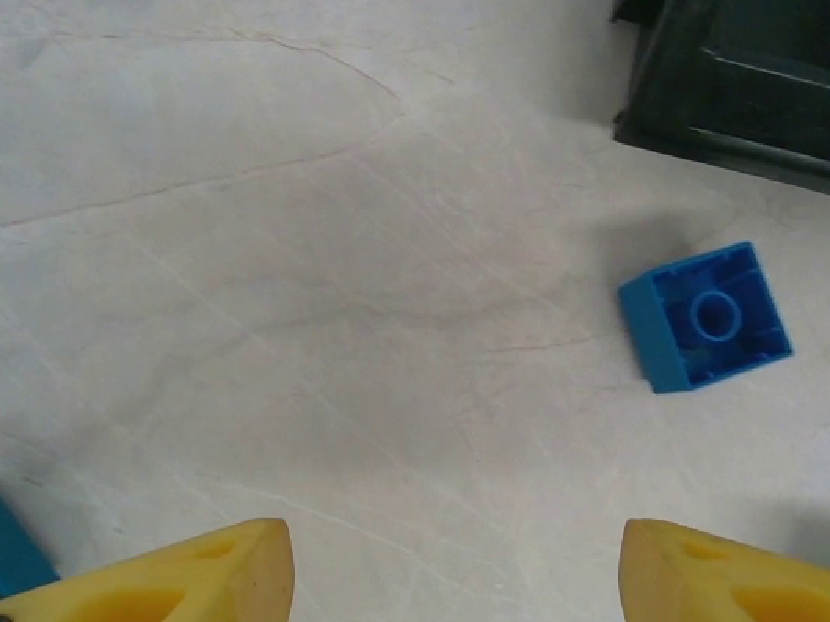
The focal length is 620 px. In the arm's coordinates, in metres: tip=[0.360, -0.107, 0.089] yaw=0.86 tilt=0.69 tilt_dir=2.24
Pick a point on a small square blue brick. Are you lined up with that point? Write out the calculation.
Small square blue brick: at (705, 316)
Spot straight below the gripper: (412, 514)
Gap right in the image ≈ 0.075 m
Gap up in the image ≈ 0.050 m
Image right, in the arm's axes = (cos(yaw), sin(yaw)) = (cos(0.86), sin(0.86)) = (0.652, 0.758)
Image up, in the arm's axes = (-sin(yaw), cos(yaw)) = (-0.758, 0.652)
Move = gap right × image right + gap up × image up = 0.075 × (0.652, 0.758) + 0.050 × (-0.758, 0.652) = (0.011, 0.089) m
Goal = tip + move = (0.360, -0.107) + (0.011, 0.089) = (0.371, -0.018) m
Length of the move = √(0.011² + 0.089²) = 0.090 m
Lined up (within 0.02 m)? 0.090 ≥ 0.02, so no
